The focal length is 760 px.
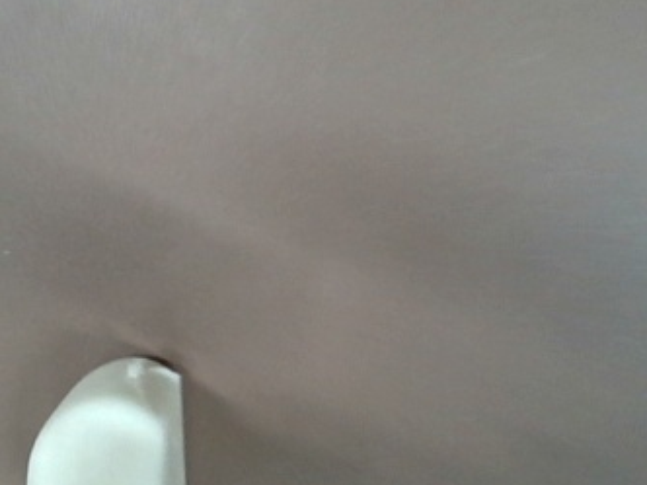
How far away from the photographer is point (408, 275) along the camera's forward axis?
8.69 inches

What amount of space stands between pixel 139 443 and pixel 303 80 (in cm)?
10.7

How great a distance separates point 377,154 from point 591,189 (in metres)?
0.06

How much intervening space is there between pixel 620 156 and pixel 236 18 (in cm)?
11.0

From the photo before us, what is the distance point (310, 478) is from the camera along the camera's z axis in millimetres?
234

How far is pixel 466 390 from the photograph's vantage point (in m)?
0.23

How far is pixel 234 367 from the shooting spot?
22.6cm

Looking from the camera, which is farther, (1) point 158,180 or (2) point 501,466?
(2) point 501,466

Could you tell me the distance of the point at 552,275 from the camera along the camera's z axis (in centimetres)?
22.2

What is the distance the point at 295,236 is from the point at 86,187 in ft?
0.20

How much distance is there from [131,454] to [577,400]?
0.13 meters

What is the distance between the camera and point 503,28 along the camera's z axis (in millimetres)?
207

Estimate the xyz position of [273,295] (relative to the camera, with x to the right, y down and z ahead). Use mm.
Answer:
(-15, 15, 221)

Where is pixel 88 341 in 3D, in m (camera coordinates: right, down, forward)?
(-0.072, 0.030, 0.224)

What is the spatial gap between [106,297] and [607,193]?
0.14 m

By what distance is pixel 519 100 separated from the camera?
0.21 metres

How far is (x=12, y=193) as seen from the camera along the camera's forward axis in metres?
0.21

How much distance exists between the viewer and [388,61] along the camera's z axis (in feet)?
0.68

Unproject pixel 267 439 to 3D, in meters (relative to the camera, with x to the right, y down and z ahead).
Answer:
(-0.017, 0.061, 0.231)

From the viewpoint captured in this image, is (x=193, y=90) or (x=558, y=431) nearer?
(x=193, y=90)
